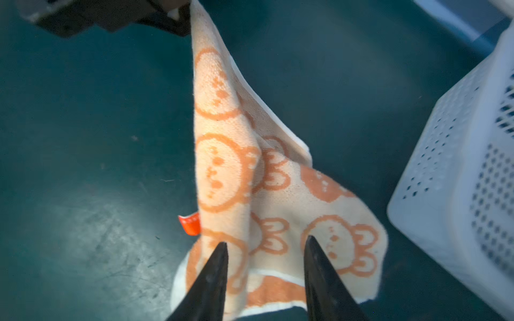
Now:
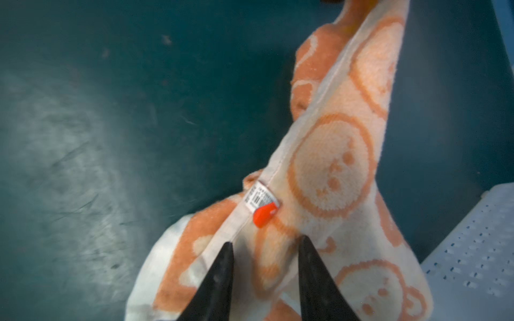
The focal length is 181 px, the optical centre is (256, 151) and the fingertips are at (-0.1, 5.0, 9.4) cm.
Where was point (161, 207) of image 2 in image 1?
[170, 244]
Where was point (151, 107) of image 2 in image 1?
[140, 183]
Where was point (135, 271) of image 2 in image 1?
[168, 294]
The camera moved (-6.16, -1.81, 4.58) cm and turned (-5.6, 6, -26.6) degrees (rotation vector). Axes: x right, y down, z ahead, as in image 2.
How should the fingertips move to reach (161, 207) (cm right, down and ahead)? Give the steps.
Same point in image 1: (170, 244)
Lens distortion: small
Without the rotation = (170, 244) rotated by (5.6, -6, 26.6) degrees = (119, 175)
Parallax in x = 119 - 161 = -42 px
Pixels from centre = 119 - 256 = -137 px
Depth = (focal length * move right - pixels from centre * move ahead) / parallax = (181 * (-6.16) - (-137) * 4.58) / (-42) = (-1114.96 - (-627.46)) / (-42) = -487.5 / (-42) = 11.6 cm
Right of the camera: about -6.2 cm
Down from the camera: about 3.4 cm
Offset = (right, down, depth) - fingertips = (-6.2, 3.4, 11.6) - (-0.1, 5.0, 9.4) = (-6.1, -1.6, 2.2) cm
Would the fingertips close on that exact spot? no
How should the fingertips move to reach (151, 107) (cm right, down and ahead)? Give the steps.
Same point in image 1: (140, 183)
Lens distortion: small
Without the rotation = (140, 183) rotated by (5.6, -6, 26.6) degrees = (113, 103)
Parallax in x = 113 - 151 = -38 px
Pixels from centre = 113 - 256 = -143 px
Depth = (focal length * move right - pixels from centre * move ahead) / parallax = (181 * (-6.16) - (-143) * 4.58) / (-38) = (-1114.96 - (-654.94)) / (-38) = -460.02 / (-38) = 12.1 cm
Right of the camera: about -7.1 cm
Down from the camera: about -2.7 cm
Offset = (right, down, depth) - fingertips = (-7.1, -2.7, 12.1) - (-0.1, 5.0, 9.4) = (-7.0, -7.7, 2.7) cm
Would the fingertips close on that exact spot? no
